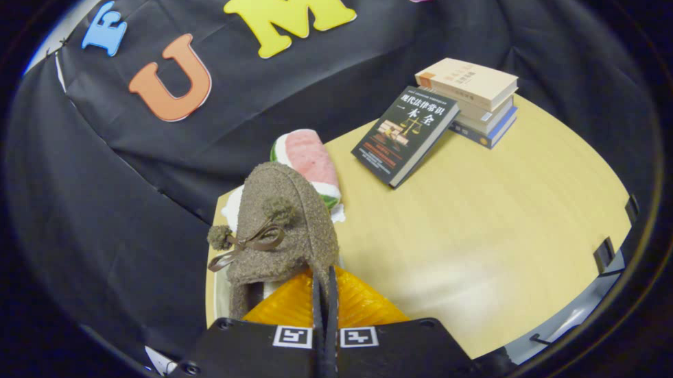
For the spot at <294, 305> and the spot at <490, 159>, whose distance to the camera is larger? Answer: The spot at <490, 159>.
What distance separates the table seen at <492, 229> from the camera? Answer: 33.9 centimetres.
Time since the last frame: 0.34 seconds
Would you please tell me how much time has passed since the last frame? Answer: 0.34 seconds
In terms of depth, which comes first from the camera: the spot at <359, 81> or the spot at <373, 116>? Answer: The spot at <359, 81>.
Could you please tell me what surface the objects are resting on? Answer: They are resting on a light yellow wooden table.
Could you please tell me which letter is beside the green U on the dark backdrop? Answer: The U is actually orange, and the yellow M is beside it.
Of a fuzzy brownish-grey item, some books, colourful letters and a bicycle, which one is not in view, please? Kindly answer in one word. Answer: Bicycle
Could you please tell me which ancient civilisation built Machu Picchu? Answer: Machu Picchu was built by the Inca civilisation.
